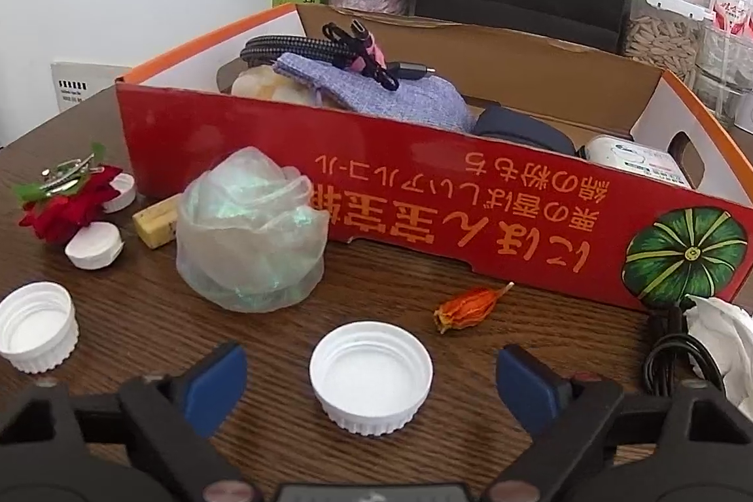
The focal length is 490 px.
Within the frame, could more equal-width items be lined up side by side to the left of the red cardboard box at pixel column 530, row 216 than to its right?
yes
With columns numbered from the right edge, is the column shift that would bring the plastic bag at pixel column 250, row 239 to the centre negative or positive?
negative
